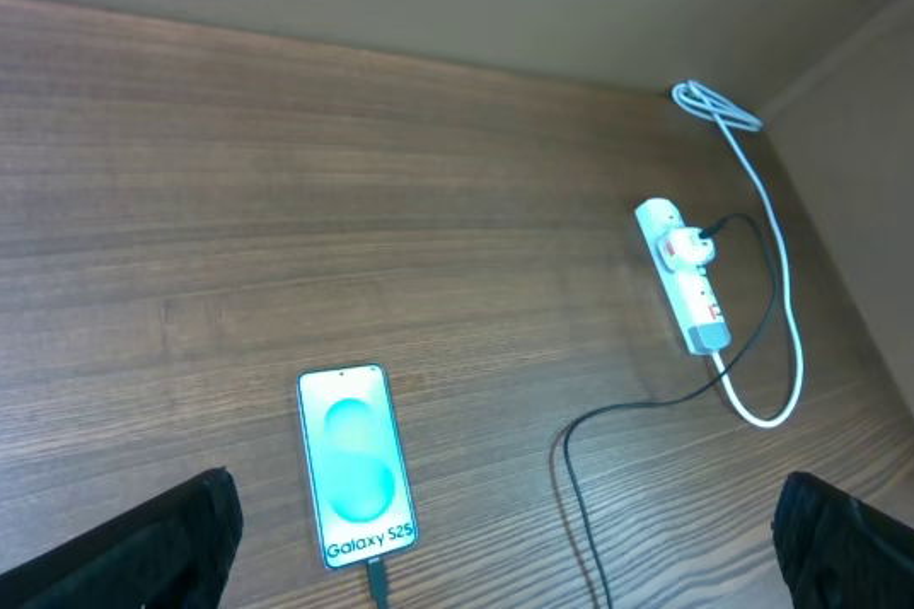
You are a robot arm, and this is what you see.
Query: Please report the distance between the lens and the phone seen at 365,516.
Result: Around 16.2 in.
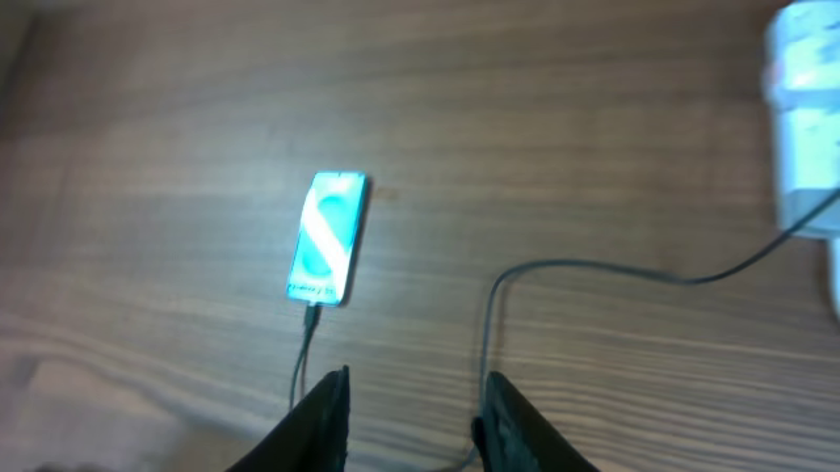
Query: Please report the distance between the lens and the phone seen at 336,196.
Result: Around 18.6 in.
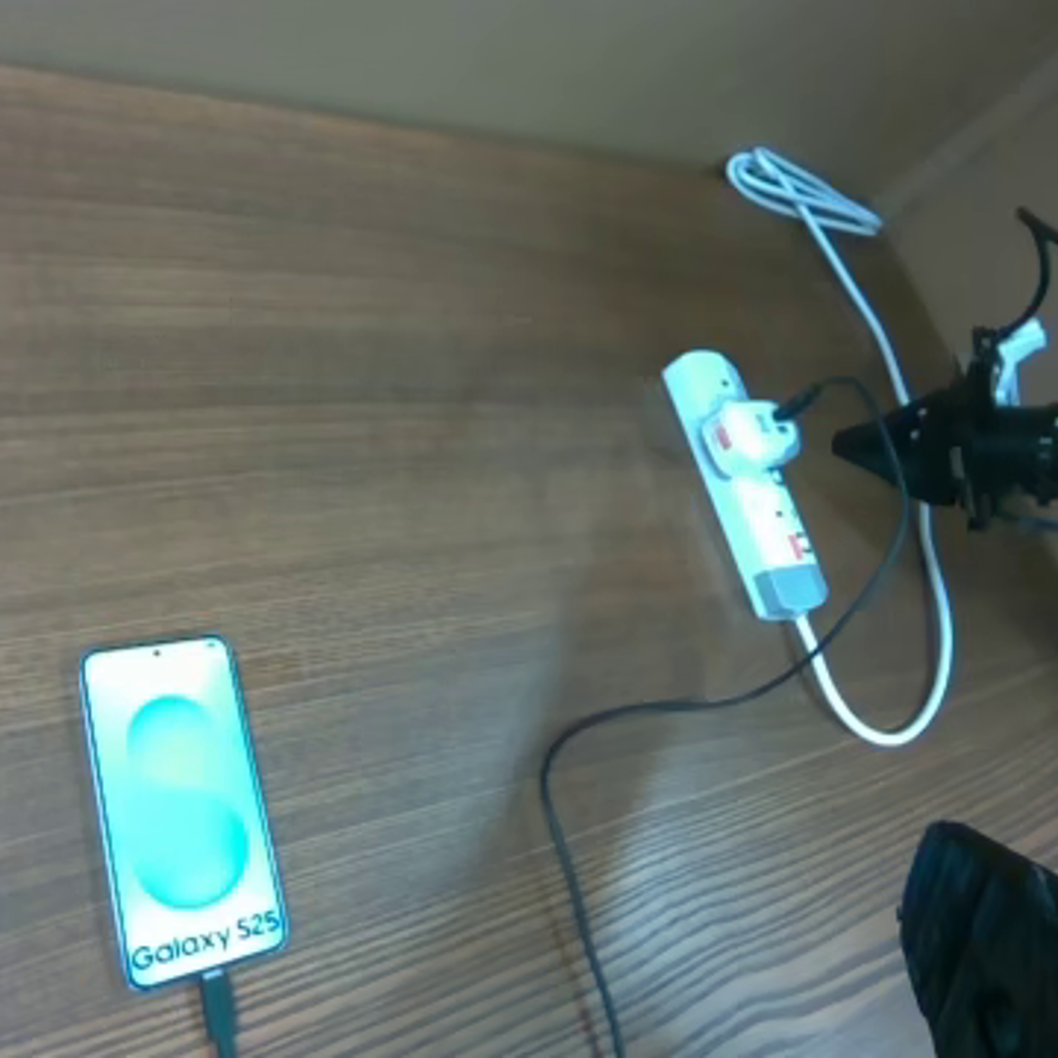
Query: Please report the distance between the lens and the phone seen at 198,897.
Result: Around 16.2 in.
